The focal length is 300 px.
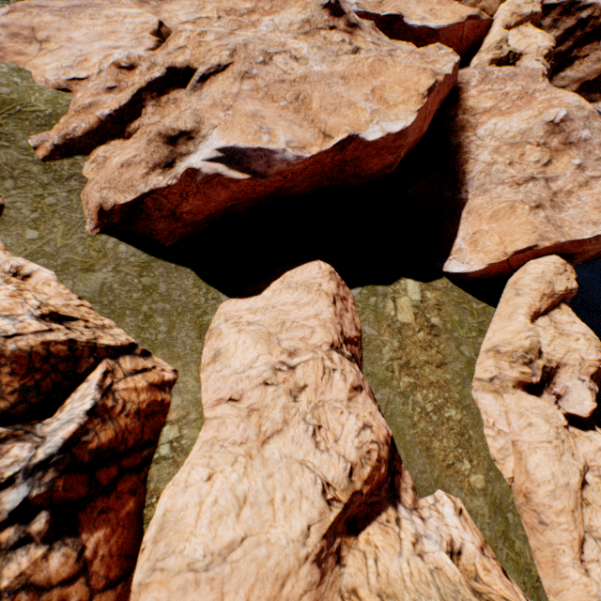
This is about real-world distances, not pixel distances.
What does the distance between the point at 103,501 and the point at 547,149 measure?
4291 centimetres

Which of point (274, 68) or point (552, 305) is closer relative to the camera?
point (552, 305)

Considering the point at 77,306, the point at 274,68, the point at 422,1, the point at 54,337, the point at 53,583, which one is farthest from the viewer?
the point at 422,1

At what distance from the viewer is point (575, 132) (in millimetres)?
28953

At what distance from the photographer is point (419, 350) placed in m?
21.7

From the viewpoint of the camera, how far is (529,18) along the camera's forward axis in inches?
1718

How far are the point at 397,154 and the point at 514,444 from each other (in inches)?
895

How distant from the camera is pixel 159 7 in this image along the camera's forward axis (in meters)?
33.0

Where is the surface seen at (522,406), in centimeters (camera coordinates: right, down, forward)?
(1439, 684, 1947)

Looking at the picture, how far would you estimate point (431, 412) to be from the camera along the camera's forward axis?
19172 mm

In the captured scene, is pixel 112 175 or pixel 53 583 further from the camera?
pixel 112 175

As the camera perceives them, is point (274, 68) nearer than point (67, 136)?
No

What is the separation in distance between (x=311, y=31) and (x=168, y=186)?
2876cm

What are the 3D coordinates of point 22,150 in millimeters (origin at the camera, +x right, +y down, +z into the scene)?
(-18575, -9992, 20047)

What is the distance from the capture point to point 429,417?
62.1 feet

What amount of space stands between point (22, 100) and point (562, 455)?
42.5m

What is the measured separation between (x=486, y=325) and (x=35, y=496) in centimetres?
2858

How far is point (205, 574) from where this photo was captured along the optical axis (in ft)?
34.9

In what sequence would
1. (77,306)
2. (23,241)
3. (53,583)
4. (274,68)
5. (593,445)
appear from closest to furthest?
(53,583) < (77,306) < (23,241) < (593,445) < (274,68)

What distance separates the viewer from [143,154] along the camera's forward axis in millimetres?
18562

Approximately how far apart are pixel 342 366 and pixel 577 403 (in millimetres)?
17906

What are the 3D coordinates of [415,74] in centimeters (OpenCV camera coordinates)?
(939, -1844, 2453)

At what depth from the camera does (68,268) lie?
17.5 metres
